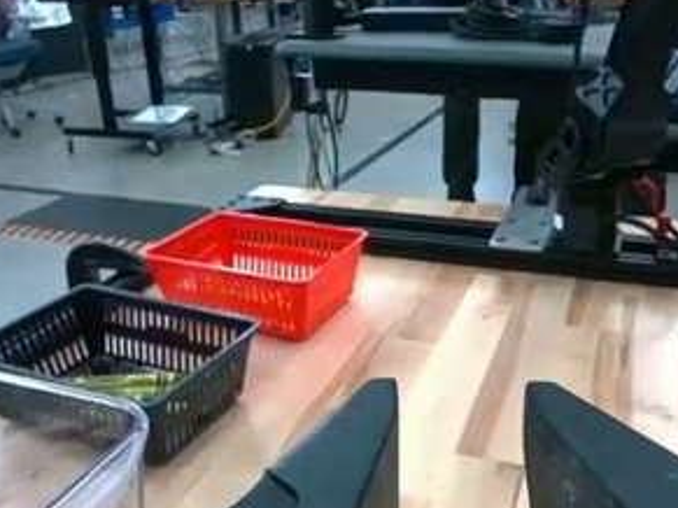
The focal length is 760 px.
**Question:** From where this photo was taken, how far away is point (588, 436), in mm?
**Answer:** 83

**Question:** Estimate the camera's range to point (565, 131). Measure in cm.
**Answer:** 64.0

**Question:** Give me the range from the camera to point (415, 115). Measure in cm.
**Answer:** 465.4

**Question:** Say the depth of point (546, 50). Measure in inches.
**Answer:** 38.0

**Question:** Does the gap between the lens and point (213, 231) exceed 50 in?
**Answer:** No.

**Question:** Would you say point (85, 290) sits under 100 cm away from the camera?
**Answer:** Yes.

